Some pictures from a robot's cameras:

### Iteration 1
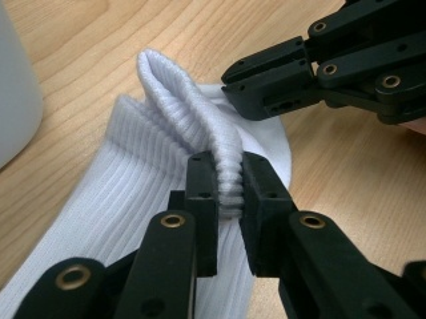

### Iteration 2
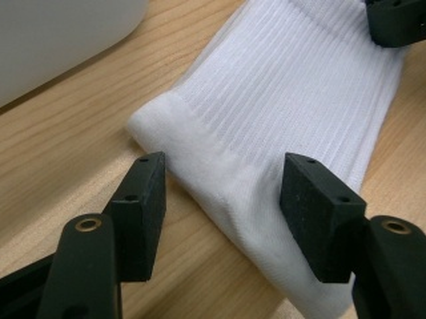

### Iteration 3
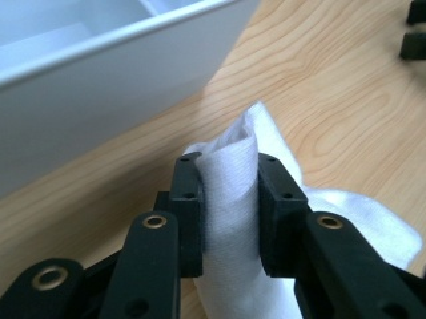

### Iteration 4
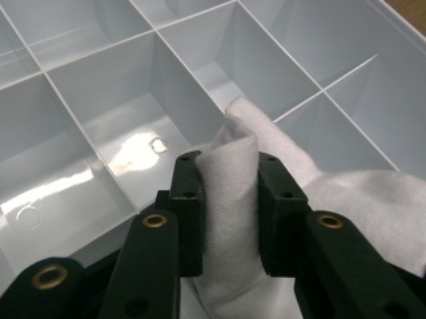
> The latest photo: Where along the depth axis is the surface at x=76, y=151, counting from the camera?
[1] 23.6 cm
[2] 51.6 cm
[1]
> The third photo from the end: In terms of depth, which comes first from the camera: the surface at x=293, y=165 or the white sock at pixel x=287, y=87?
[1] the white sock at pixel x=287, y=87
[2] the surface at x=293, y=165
[2]
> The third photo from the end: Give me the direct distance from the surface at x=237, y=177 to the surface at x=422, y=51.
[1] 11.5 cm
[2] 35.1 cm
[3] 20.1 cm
[3]
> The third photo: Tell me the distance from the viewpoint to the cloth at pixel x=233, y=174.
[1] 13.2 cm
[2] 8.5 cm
[2]
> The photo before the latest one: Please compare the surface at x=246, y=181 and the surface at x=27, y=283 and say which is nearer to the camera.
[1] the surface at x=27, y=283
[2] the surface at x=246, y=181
[1]
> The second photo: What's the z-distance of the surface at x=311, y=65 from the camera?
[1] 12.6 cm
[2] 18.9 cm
[2]
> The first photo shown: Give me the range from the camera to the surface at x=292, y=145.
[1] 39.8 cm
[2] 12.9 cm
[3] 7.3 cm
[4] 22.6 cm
[4]
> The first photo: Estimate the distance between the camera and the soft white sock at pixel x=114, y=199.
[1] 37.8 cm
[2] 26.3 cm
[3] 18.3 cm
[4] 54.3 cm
[3]
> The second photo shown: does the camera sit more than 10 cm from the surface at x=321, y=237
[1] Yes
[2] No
[2]
